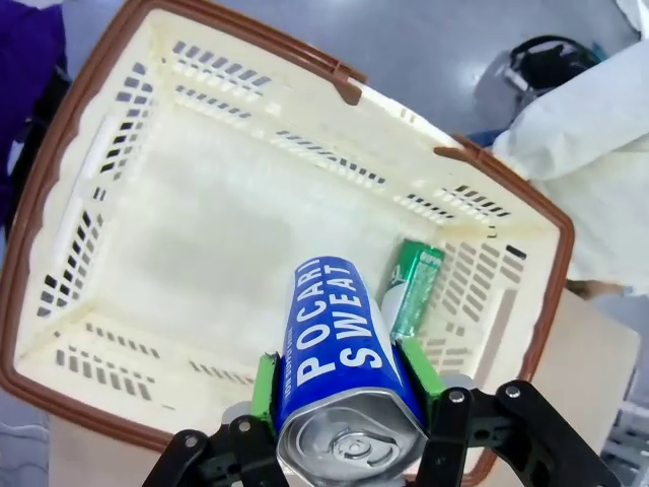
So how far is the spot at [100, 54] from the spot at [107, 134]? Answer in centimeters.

7.0

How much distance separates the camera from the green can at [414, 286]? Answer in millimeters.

407

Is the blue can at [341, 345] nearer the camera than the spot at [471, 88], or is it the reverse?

blue can at [341, 345]

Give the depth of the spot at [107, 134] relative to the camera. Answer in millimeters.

214

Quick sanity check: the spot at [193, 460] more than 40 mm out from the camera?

yes

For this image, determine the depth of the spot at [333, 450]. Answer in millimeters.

102

